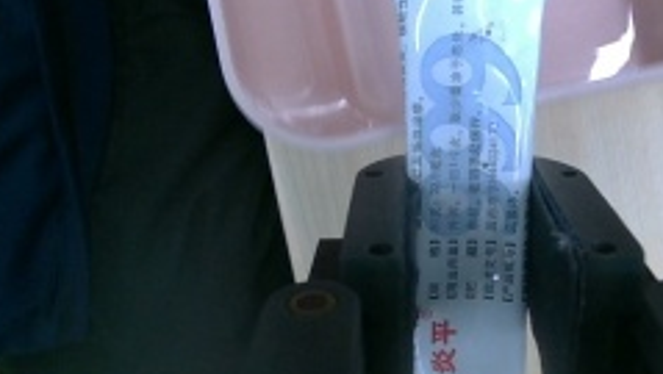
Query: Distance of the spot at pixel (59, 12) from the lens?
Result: About 34.6 cm
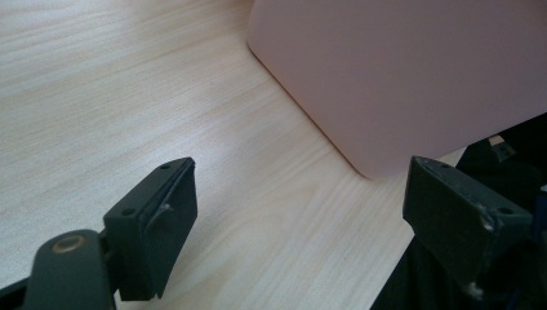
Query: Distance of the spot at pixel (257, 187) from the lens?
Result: About 16.7 cm
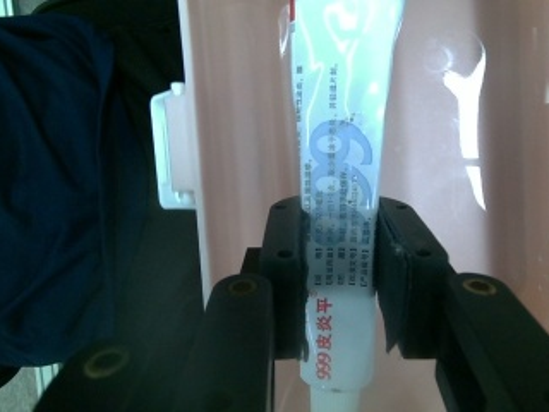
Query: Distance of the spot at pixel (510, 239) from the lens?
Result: About 21.5 cm
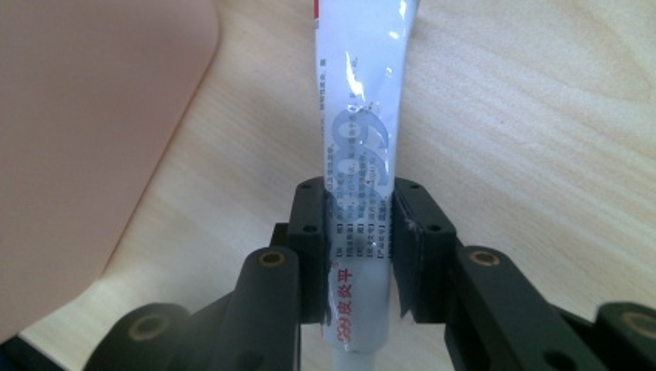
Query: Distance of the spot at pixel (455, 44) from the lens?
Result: About 11.4 cm
